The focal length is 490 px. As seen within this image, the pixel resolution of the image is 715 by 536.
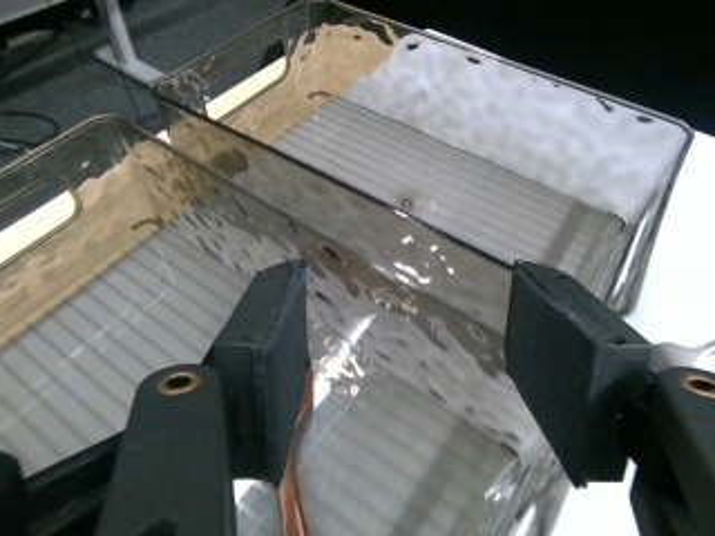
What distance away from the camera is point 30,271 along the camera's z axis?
0.25 m

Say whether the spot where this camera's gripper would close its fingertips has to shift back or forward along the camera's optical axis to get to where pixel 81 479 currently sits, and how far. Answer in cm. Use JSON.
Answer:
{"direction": "back", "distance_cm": 5.2}

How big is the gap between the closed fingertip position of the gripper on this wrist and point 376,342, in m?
0.13

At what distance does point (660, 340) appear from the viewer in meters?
0.26

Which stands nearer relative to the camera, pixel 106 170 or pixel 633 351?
pixel 633 351

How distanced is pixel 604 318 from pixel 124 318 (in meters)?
0.25

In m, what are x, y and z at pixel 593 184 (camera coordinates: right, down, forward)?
(0.155, -0.055, 0.315)

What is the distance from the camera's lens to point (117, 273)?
0.28 metres

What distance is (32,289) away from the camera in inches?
10.04

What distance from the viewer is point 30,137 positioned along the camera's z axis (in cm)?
140.6

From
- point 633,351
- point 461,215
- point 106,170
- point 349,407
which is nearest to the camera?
point 633,351

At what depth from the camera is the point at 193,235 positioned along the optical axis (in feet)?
0.94

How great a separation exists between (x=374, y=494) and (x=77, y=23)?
214.6 centimetres

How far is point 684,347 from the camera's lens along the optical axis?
0.26 meters

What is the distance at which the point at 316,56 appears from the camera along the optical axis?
0.37 m

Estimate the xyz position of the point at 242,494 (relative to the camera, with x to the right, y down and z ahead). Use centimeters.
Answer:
(-4.9, 9.8, 20.9)

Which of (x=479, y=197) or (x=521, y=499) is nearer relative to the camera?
(x=521, y=499)

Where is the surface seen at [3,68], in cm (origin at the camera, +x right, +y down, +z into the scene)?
(-116.1, -65.7, 160.2)

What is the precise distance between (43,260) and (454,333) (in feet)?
0.71

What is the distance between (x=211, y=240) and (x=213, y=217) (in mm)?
23

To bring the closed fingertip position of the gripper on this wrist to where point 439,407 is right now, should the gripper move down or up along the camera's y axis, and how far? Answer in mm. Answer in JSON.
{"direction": "down", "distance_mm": 61}

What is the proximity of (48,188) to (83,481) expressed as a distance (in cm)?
22.6

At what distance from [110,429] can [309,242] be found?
0.13m

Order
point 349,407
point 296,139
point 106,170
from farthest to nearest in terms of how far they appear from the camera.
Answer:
point 296,139 > point 106,170 > point 349,407

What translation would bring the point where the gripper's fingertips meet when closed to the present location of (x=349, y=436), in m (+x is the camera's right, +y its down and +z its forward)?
(-0.015, 0.071, 0.112)

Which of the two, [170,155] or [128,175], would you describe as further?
[128,175]

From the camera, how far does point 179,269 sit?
281mm
